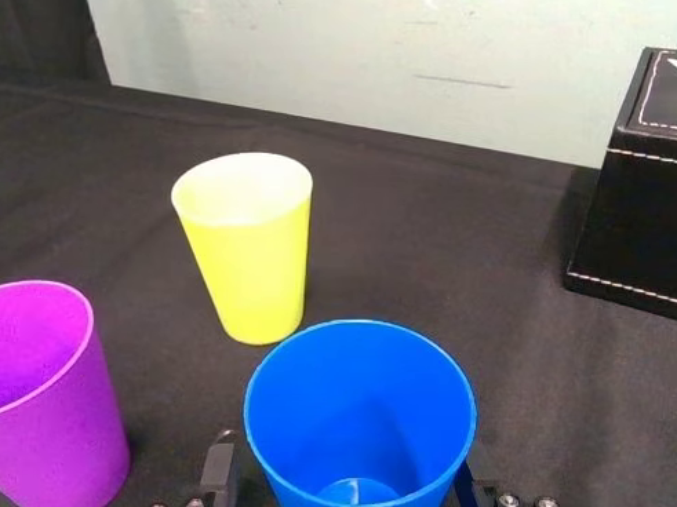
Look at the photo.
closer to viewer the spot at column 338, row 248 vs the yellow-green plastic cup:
yellow-green plastic cup
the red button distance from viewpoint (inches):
not found
